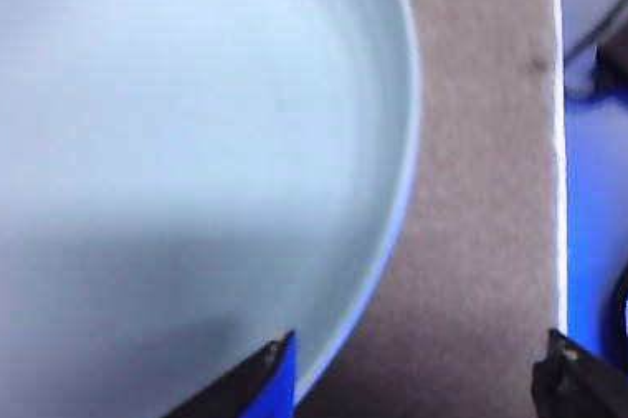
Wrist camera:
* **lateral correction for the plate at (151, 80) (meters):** 0.082 left
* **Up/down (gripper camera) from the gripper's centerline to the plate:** up
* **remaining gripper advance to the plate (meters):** 0.115
